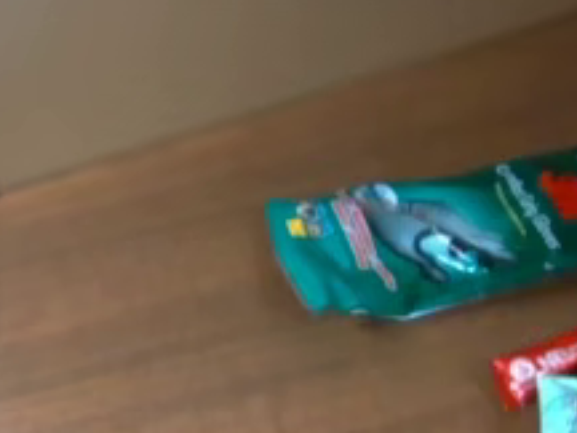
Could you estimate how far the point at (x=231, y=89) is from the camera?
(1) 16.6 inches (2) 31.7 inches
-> (2) 31.7 inches
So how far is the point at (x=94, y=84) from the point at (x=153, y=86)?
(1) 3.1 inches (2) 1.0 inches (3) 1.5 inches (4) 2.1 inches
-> (4) 2.1 inches
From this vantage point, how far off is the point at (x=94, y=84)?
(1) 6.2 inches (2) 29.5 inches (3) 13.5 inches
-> (2) 29.5 inches
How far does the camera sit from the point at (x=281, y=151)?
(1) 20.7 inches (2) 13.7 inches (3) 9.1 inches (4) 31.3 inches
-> (4) 31.3 inches
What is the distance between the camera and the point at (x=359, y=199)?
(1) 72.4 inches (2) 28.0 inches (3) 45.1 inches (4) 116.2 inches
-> (2) 28.0 inches
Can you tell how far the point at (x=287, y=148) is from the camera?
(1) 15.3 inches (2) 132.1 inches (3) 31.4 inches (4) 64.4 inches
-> (3) 31.4 inches
